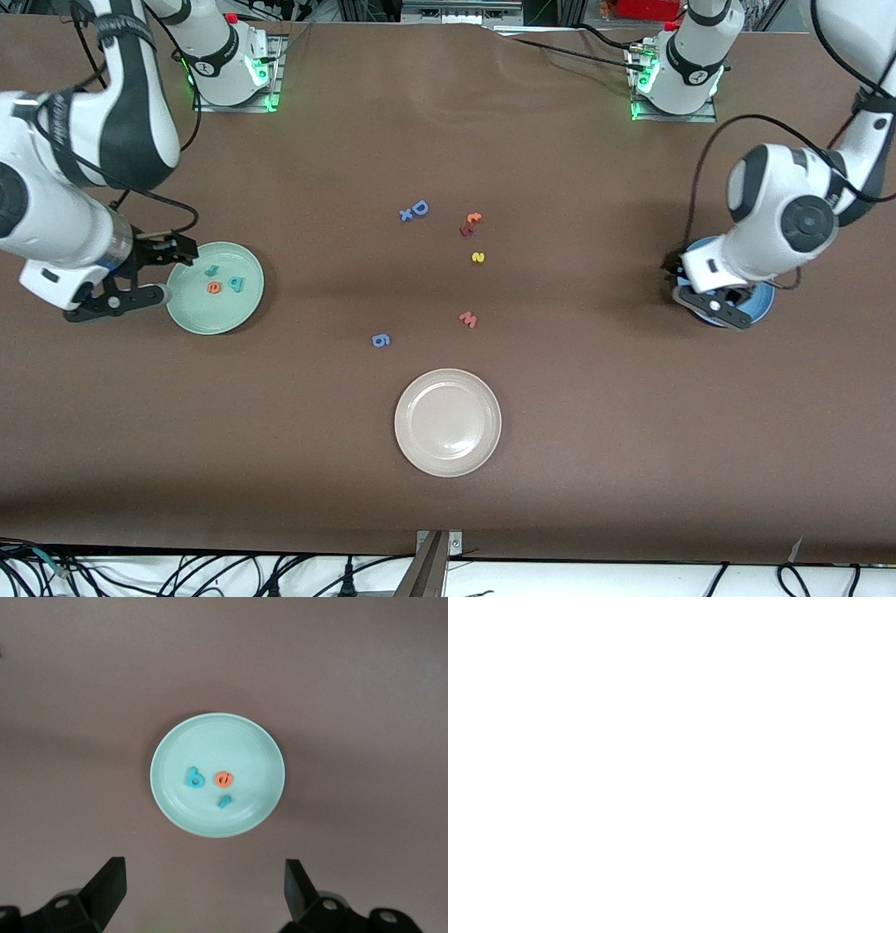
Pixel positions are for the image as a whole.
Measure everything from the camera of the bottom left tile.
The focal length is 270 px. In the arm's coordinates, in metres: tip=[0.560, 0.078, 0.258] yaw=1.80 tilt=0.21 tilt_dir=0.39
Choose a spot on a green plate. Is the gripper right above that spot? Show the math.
Green plate: at (245, 751)
Where the gripper would land: (210, 752)
Gap right in the picture ≈ 0.052 m
Gap up in the picture ≈ 0.000 m
Picture right, in the arm's axes = (cos(yaw), sin(yaw)) = (cos(1.80), sin(1.80)) = (-0.227, 0.974)
Picture up, in the arm's axes = (-sin(yaw), cos(yaw)) = (-0.974, -0.227)
Move = gap right × picture right + gap up × picture up = 0.052 × (-0.227, 0.974) + 0.000 × (-0.974, -0.227) = (-0.012, 0.051) m
Target = tip + move = (0.560, 0.078) + (-0.012, 0.051) = (0.548, 0.129) m
Length of the move = √((-0.012)² + 0.051²) = 0.052 m
Lined up (within 0.02 m)? 0.052 ≥ 0.02, so no
